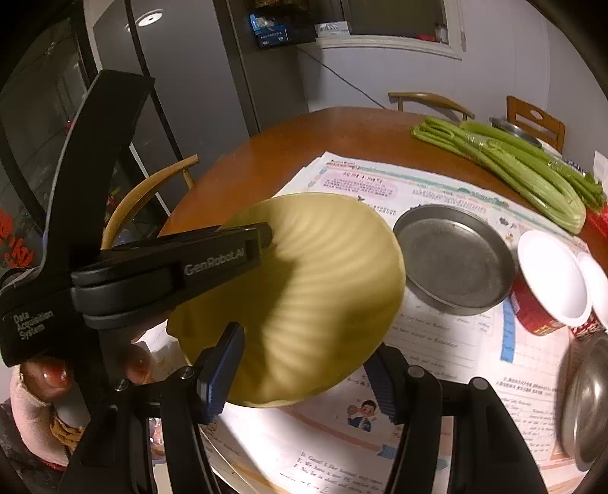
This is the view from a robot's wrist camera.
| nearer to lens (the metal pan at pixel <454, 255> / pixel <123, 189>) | The metal pan at pixel <454, 255>. |
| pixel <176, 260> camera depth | 70mm. |
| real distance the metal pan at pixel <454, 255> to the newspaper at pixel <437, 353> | 112mm. |
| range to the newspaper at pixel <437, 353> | 152mm. |
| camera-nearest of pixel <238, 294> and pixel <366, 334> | Pixel <366, 334>. |
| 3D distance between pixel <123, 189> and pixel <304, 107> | 1341mm. |
